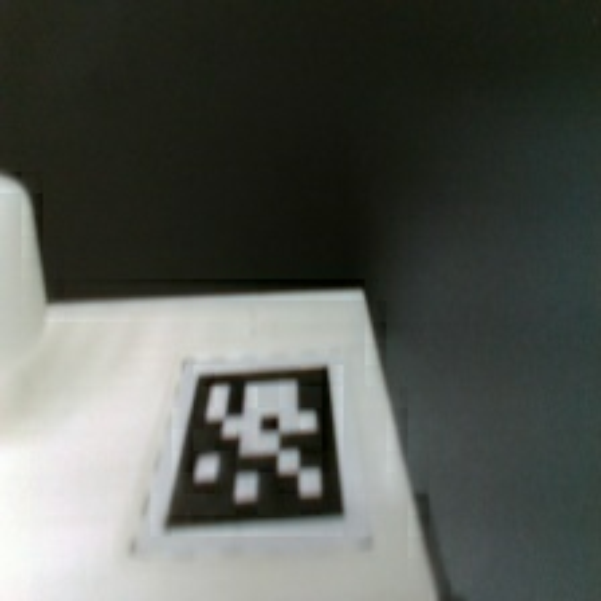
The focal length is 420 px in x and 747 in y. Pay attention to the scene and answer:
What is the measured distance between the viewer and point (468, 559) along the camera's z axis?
11.8cm
